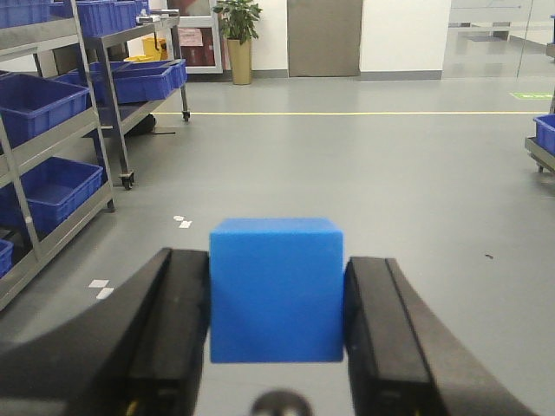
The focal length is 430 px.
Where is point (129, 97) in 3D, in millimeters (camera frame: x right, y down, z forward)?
(-938, -624, 2972)

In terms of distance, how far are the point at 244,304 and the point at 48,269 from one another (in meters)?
1.998

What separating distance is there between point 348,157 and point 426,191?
646 millimetres

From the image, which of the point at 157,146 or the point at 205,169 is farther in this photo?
the point at 157,146

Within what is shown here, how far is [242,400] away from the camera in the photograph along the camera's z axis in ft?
4.059

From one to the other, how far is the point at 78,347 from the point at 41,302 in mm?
1839

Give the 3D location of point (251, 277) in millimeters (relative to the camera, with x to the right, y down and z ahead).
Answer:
(-4, 22, 104)

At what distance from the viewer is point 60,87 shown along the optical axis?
2.012 metres

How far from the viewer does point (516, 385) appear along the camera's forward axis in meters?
1.243

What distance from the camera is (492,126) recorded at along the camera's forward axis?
3.285 metres

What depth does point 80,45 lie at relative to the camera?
1965mm

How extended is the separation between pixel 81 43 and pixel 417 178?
190.5cm

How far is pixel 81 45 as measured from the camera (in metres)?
1.965

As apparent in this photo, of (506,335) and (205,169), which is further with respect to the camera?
(205,169)

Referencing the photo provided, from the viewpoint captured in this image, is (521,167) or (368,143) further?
(368,143)

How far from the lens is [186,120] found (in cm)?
381.9

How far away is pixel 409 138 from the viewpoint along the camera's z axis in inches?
123.72

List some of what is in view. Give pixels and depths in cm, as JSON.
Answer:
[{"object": "blue block", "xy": [276, 295], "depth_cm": 10.4}]
